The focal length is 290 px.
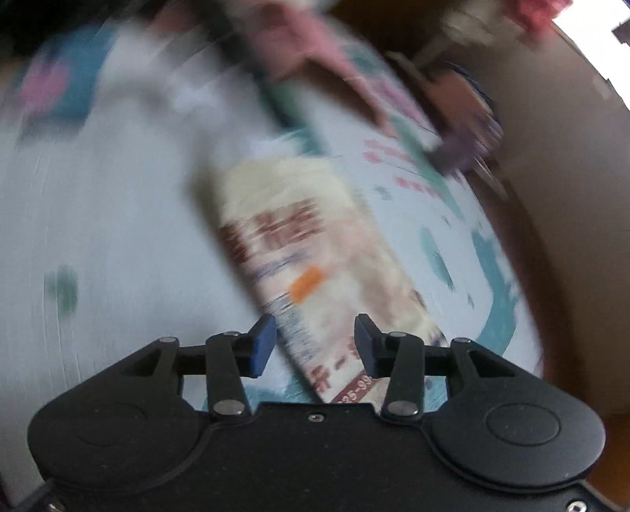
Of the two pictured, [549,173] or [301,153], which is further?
[549,173]

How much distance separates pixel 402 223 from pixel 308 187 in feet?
0.545

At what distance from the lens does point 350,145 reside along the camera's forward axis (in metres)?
0.384

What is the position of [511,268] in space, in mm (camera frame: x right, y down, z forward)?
(560, 42, 702)

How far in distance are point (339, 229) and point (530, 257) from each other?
4.289 ft

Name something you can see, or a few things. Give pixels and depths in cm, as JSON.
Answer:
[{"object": "bag", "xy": [299, 244], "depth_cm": 23.0}]

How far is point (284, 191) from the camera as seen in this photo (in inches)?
9.17

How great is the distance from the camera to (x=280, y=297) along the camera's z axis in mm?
200

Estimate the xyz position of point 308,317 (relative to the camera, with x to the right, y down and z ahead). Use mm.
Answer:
(-5, 45, 207)

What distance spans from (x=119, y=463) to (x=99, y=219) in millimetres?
157

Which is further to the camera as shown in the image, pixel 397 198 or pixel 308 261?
pixel 397 198

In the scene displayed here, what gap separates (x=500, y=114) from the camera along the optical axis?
1.215m

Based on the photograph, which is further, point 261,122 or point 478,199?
point 478,199

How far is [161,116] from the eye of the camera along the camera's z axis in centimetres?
20.4

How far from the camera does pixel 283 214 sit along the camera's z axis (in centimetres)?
22.7

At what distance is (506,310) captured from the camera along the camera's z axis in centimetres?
52.1

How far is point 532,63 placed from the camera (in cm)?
99.3

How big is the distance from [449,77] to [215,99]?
109.4 centimetres
